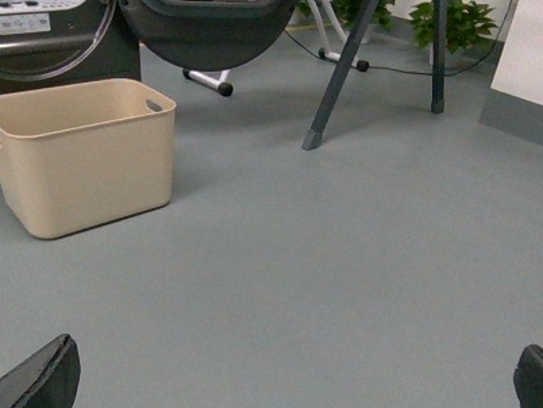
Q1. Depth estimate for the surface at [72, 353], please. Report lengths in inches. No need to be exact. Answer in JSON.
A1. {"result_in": 4}

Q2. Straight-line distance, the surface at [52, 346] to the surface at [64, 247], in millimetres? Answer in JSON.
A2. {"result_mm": 1075}

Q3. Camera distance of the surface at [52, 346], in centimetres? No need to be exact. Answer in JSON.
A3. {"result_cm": 9}

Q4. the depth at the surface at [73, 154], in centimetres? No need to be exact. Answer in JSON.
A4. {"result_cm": 105}

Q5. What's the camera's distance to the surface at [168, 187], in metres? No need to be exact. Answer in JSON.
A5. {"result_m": 1.22}

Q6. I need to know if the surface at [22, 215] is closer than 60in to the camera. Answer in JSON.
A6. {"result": true}

